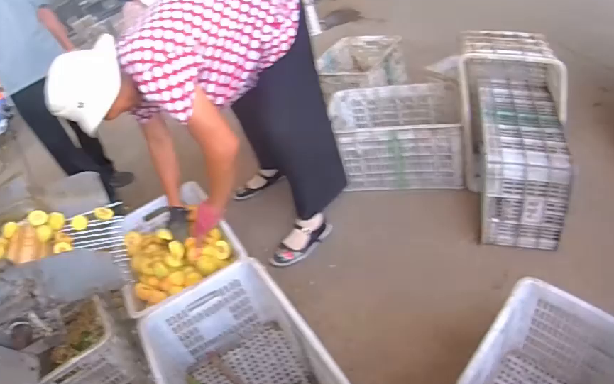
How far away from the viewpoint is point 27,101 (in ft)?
5.59

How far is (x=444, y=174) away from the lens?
5.058 feet

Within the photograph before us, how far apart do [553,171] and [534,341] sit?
0.45 metres

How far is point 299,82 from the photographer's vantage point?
141.2cm

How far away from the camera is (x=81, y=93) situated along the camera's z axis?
99.9cm

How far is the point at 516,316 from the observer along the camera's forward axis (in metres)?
0.95

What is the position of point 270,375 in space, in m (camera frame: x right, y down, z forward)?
(-0.091, 0.509, 1.144)

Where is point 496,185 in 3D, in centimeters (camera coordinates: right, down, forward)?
(54.1, -4.2, 116.1)

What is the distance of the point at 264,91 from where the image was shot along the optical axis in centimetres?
152.0

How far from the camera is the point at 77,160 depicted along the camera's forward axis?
204.6 cm

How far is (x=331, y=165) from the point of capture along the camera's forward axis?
4.958 ft

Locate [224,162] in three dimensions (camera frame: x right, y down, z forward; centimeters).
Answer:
(-22.8, -8.3, 120.8)

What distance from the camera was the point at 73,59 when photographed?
40.03 inches
